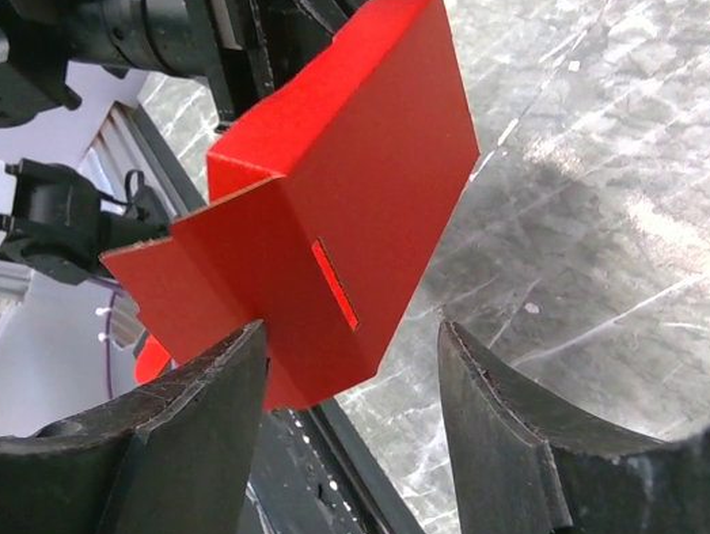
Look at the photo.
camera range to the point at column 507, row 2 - 13.6in
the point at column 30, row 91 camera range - 10.4in
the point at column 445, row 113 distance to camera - 8.2in
